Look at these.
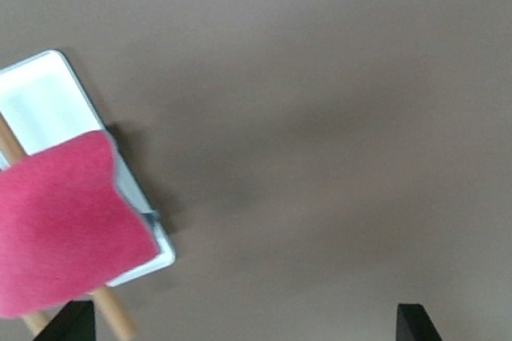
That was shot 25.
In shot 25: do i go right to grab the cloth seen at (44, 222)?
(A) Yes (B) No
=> (B)
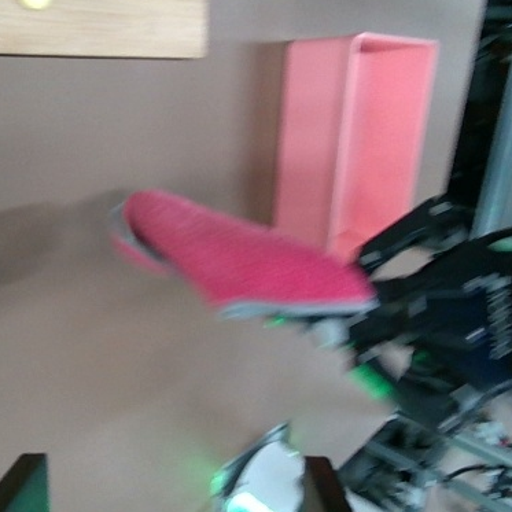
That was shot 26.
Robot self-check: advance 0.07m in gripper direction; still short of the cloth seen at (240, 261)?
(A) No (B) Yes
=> (B)
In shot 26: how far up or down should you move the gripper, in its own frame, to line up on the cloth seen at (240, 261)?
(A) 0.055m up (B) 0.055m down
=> (A)
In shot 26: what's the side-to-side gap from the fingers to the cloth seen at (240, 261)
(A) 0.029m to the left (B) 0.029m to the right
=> (B)
